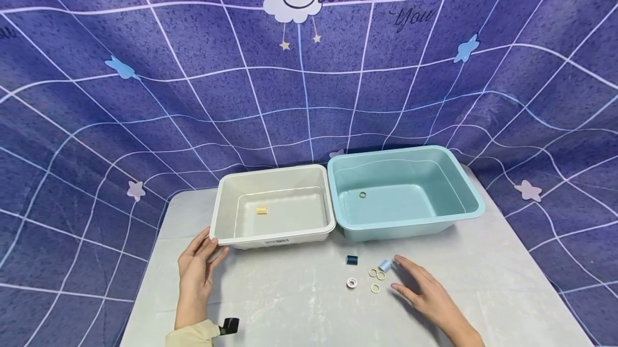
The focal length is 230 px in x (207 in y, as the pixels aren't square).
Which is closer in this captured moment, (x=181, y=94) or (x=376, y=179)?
(x=181, y=94)

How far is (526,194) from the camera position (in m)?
0.575

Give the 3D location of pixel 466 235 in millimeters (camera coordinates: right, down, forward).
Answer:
(407, 185, 616)

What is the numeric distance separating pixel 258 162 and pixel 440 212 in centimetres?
54.3

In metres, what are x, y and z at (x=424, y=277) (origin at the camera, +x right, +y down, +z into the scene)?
(0.226, 0.239, 0.474)

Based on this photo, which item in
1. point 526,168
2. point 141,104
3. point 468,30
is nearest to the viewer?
point 468,30

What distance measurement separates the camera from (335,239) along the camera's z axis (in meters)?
0.637

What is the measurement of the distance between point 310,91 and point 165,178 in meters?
0.549

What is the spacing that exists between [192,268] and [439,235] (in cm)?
60.4

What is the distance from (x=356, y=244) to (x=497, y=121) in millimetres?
492

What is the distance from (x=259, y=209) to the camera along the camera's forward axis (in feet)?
2.272

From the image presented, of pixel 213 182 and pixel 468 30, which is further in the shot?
pixel 213 182

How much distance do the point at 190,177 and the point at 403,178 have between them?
667 mm

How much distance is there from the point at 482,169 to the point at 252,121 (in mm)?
698

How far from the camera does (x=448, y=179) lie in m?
0.585

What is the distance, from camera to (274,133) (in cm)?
55.0

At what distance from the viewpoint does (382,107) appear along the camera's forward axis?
0.486 metres

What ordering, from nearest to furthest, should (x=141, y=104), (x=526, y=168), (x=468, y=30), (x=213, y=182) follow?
1. (x=468, y=30)
2. (x=141, y=104)
3. (x=526, y=168)
4. (x=213, y=182)

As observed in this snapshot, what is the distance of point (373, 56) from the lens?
383 mm

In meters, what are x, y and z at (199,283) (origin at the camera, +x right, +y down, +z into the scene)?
(-0.219, 0.233, 0.437)

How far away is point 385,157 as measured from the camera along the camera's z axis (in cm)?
65.8

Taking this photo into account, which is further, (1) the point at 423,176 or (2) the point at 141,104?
(1) the point at 423,176

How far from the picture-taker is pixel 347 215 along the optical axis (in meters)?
0.671
